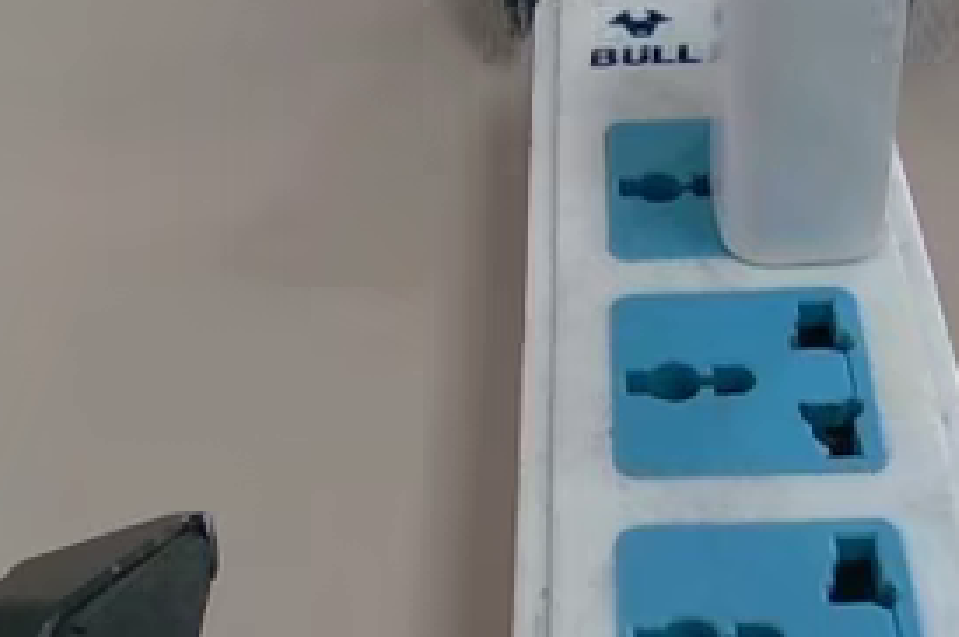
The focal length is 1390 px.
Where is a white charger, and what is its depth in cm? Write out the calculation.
Location: (806, 40)
Edge pixels: (720, 46), (906, 44)
Size in the image = sqrt((906 - 720)**2 + (46 - 44)**2) = 186 px
Physical size ~ 2.2 cm
Distance = focal length * physical size / size in the image = 1390 * 2.2 / 186 = 16.4 cm
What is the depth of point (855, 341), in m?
0.177
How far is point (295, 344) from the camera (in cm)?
23.7
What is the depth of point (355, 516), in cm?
21.0
